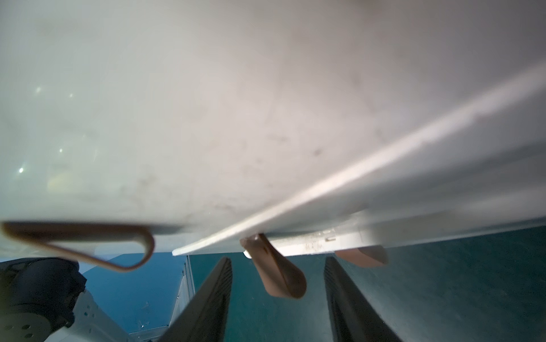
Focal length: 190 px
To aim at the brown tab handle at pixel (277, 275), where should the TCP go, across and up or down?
0.002 m left / 0.003 m down

